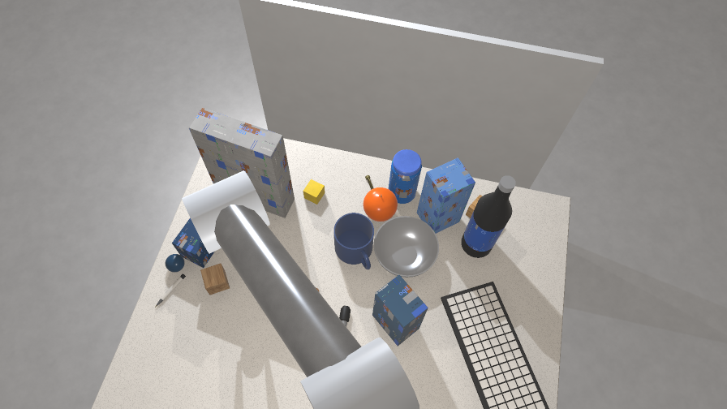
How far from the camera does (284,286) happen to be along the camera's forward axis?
2.447 feet

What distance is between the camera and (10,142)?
236.9cm

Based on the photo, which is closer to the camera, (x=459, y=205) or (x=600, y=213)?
(x=459, y=205)

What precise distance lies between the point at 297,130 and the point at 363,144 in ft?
0.81

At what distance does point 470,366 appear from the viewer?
1.20 meters

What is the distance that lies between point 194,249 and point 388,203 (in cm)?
45.4

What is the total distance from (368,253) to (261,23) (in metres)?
0.74

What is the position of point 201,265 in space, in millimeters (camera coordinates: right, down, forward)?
(-377, 142, 1294)

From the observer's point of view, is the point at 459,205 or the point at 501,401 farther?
the point at 459,205

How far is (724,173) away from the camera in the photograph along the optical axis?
237.9 cm

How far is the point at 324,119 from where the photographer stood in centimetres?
191.3

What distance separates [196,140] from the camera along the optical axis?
118.4cm

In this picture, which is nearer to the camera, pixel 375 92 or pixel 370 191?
pixel 370 191

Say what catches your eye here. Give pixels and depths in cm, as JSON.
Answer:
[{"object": "mug", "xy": [354, 237], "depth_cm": 134.7}, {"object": "block", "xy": [215, 279], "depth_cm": 124.5}, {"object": "box", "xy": [445, 195], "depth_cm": 118.3}, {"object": "keyboard", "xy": [492, 350], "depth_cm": 122.0}]

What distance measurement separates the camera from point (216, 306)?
4.151ft

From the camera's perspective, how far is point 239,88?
2.53 m

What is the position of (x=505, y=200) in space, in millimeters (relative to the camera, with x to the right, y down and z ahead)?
(288, -7, 1124)

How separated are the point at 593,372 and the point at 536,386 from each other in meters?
0.94
